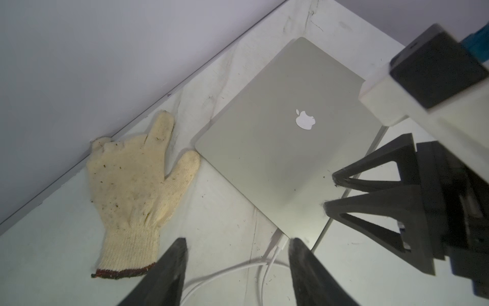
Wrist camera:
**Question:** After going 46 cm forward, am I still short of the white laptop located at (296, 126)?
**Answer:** Nope

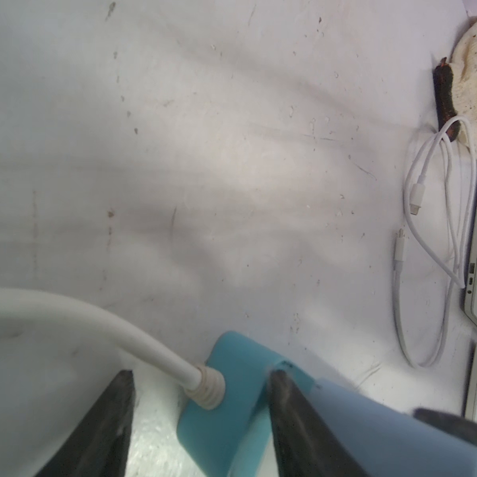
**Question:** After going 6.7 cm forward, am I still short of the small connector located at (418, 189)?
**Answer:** Yep

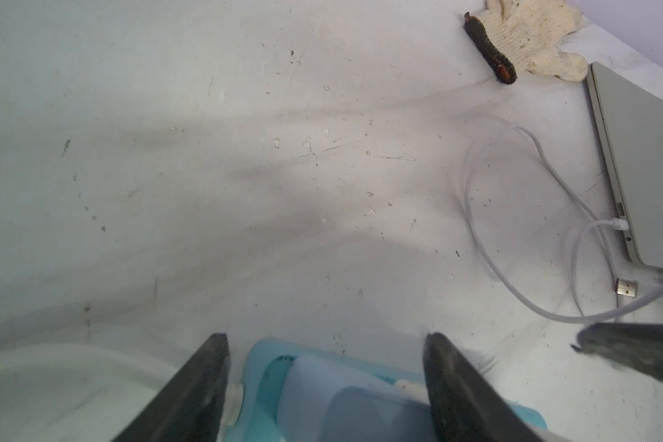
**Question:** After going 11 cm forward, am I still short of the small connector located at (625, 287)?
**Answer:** Yep

